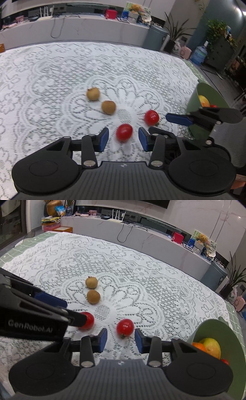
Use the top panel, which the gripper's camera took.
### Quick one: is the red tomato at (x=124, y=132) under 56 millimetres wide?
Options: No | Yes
Yes

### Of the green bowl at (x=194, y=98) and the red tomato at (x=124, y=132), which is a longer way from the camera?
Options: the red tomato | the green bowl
the green bowl

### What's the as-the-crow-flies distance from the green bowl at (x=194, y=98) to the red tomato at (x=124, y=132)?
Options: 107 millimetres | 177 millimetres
177 millimetres

